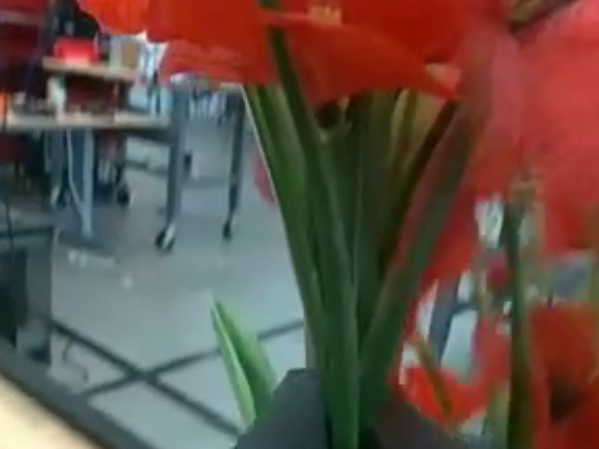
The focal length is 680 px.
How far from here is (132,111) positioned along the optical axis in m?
3.726

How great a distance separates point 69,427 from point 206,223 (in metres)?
3.916

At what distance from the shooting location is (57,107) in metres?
3.302

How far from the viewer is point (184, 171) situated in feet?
12.469

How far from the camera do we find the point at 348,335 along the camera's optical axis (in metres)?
0.090

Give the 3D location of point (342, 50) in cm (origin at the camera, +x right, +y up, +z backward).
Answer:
(0.5, 2.1, -8.3)

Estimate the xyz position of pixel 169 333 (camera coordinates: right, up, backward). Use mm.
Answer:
(-535, -450, -2708)

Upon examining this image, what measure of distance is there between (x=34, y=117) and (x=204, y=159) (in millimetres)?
1255

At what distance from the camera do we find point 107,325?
2.695 m

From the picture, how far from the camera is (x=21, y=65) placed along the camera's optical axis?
4256 millimetres

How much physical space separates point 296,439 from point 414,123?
0.043 meters

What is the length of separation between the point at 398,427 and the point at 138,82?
13.177ft

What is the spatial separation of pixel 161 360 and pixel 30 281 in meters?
0.548

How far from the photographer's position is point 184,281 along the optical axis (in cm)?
331.0

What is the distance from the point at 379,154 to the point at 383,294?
0.74 inches

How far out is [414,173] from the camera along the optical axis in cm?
9.1

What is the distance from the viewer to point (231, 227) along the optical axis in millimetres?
4427

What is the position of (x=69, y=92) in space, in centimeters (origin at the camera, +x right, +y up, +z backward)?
(-128.3, 73.0, -375.0)
